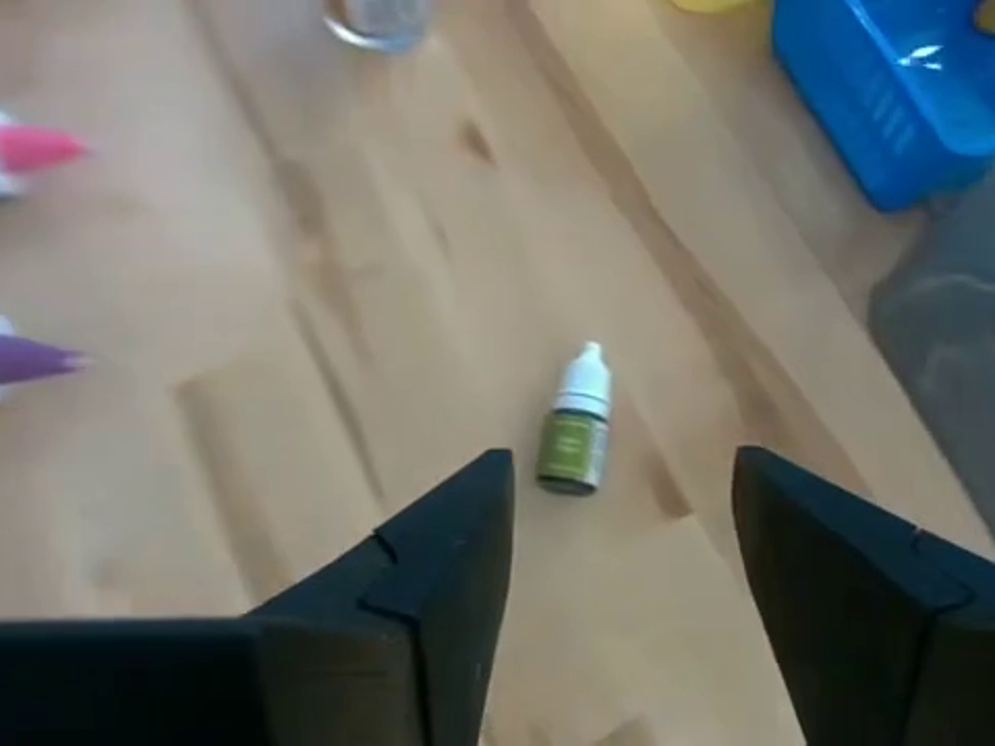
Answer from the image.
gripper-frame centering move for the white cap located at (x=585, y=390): 7 millimetres left; 24 millimetres down.
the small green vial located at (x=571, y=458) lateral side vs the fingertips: Left.
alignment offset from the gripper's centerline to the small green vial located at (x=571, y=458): 11 millimetres left; 40 millimetres down.
